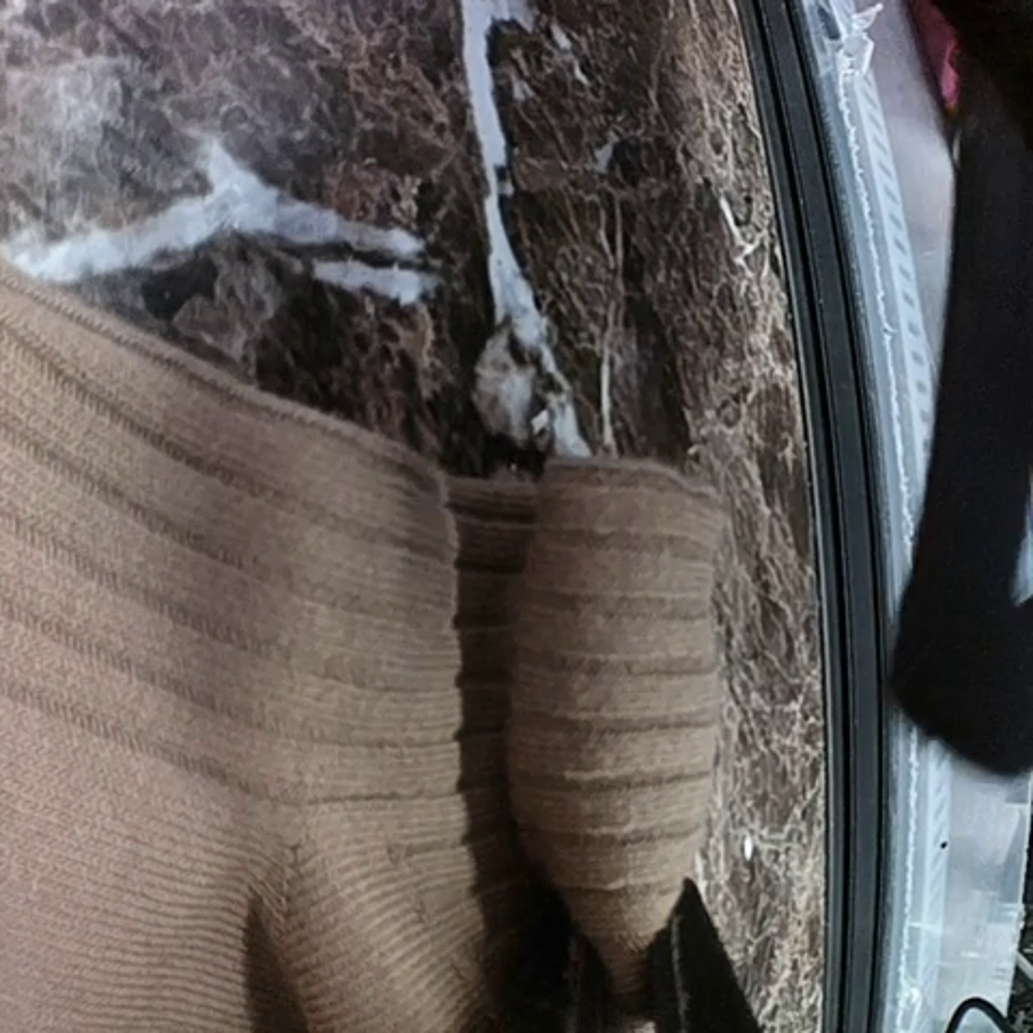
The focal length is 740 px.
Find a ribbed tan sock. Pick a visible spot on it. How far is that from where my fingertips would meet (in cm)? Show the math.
Where the fingertips would meet: at (626, 911), depth ≈ 9.2 cm
Ribbed tan sock: at (614, 694), depth ≈ 7.8 cm
Ahead = object depth - fingertip depth = 7.8 - 9.2 = -1.4 cm
Right of the fingertips ≈ -0.2 cm
Down from the fingertips ≈ -3.5 cm
Total distance = sqrt(ahead^2 + right^2 + down^2) = sqrt((-1.4)^2 + (-0.2)^2 + (-3.5)^2) = 3.8 cm
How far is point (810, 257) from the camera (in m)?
0.19
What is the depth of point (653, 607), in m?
0.08
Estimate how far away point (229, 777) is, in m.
0.06
